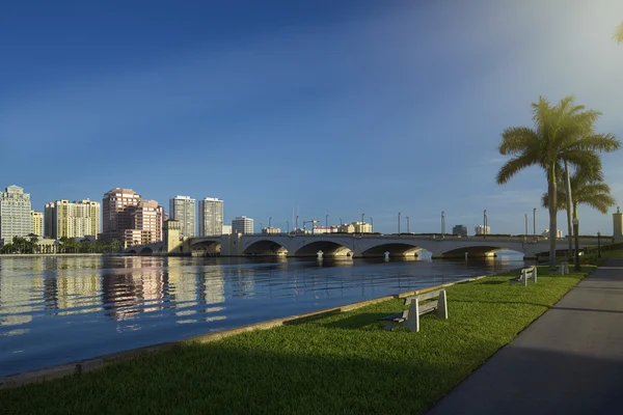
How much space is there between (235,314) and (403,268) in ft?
129

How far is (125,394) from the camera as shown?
5.51m

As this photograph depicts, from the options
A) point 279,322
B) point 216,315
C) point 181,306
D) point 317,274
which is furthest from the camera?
point 317,274

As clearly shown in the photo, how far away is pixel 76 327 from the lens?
47.8 feet

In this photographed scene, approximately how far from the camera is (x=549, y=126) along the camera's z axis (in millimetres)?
25297

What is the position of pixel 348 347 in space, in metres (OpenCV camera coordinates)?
(0.64, 2.42, 7.80)

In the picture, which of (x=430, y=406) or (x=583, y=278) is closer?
(x=430, y=406)

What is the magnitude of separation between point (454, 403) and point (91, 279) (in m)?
38.5

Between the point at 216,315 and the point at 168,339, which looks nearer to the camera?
the point at 168,339

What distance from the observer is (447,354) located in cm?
721

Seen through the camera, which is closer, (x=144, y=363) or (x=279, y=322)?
(x=144, y=363)

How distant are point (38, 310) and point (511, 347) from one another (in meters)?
18.8

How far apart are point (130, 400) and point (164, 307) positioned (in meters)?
14.6

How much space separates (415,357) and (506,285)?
12.7 meters

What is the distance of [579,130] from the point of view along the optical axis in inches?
989

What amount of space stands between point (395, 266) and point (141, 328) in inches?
1911

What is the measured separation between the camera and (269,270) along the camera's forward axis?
5175 centimetres

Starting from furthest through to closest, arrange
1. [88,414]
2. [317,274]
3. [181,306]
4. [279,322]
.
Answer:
[317,274] → [181,306] → [279,322] → [88,414]

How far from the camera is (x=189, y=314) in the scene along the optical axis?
16.6 m

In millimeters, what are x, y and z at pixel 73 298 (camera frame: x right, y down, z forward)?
(-12556, 4787, 23672)

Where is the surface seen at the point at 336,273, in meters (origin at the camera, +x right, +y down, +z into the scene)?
(2.49, 6.45, 43.94)

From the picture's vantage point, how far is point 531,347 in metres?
7.93

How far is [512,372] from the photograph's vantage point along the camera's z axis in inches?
251
